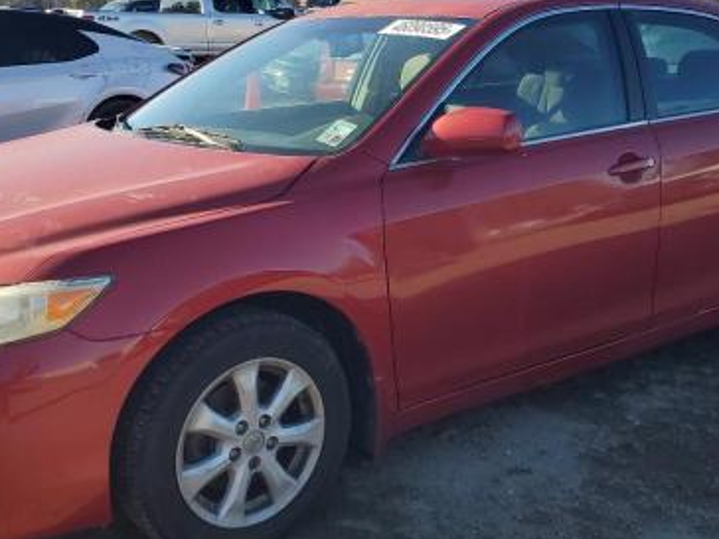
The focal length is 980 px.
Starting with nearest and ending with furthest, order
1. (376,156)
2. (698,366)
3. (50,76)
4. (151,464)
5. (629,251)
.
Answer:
(151,464), (376,156), (629,251), (698,366), (50,76)

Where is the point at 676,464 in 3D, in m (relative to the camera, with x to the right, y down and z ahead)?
(1.15, 0.71, 3.53)

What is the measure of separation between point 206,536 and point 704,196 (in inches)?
94.5

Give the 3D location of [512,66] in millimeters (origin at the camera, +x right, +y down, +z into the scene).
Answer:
(555, -737, 3530)

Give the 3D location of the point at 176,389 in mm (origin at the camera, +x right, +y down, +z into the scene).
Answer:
(-491, 324, 2623)

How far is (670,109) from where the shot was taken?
12.9 ft

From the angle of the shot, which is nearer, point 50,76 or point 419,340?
point 419,340

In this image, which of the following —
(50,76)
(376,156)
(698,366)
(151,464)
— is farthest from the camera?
(50,76)

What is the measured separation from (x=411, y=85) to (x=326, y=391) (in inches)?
42.3

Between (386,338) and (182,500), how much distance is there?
31.4 inches

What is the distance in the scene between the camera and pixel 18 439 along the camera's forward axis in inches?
95.9

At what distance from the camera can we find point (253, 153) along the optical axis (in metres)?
3.20

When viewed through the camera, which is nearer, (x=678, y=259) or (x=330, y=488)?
(x=330, y=488)

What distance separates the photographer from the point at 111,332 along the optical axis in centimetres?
251

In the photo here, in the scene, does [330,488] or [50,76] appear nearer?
[330,488]

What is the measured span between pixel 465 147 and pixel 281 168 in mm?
581

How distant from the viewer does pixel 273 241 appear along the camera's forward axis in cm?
279

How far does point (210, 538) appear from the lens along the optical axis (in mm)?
2791

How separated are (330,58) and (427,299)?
3.73 feet

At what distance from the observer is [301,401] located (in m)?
2.97

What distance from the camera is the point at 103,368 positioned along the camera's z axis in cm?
250

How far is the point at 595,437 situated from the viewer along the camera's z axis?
12.3ft

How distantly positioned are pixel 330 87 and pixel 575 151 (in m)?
0.92
